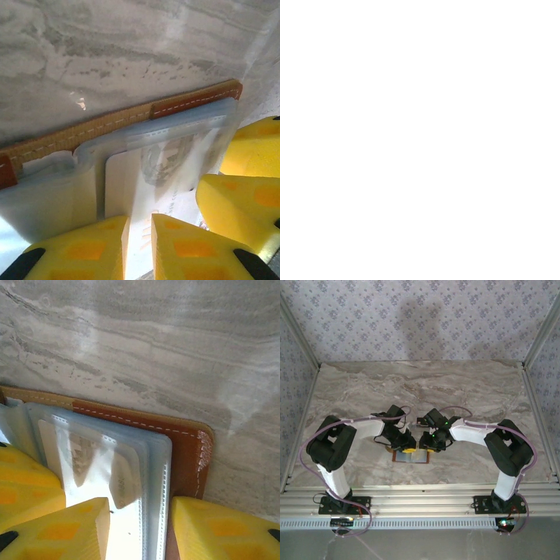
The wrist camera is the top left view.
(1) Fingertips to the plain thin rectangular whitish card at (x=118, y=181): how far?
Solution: 29mm
